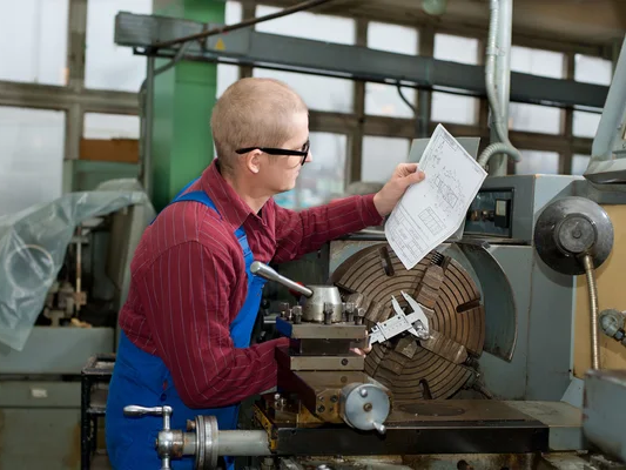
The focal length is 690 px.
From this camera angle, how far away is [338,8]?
503 centimetres

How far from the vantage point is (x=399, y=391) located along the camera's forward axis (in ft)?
4.39

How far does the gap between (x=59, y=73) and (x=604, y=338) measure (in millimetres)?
4083

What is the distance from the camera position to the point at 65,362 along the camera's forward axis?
270cm

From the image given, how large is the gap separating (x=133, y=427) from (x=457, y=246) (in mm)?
735

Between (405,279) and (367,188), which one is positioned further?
(367,188)

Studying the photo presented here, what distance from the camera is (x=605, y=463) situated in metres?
1.03

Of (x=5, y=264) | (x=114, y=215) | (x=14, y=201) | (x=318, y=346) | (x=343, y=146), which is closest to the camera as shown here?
(x=318, y=346)

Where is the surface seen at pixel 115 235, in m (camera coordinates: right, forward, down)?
(-0.91, 3.17, 0.00)

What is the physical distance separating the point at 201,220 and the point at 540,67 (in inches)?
216

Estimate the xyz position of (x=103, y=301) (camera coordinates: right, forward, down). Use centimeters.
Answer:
(-100, 329, 32)

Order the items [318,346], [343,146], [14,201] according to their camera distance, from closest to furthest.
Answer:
[318,346] → [14,201] → [343,146]

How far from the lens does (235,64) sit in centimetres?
323

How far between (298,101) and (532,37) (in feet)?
17.0

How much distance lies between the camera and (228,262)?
3.70 feet

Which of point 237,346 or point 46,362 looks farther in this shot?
point 46,362

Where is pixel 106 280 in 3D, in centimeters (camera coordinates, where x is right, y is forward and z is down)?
(-100, 334, 22)

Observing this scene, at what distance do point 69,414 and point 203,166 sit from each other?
4.16 feet

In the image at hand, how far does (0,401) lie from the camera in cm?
263

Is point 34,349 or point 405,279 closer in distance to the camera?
point 405,279

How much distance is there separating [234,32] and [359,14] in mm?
2260

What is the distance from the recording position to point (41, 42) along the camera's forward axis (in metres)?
4.50

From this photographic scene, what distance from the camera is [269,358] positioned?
1132 mm
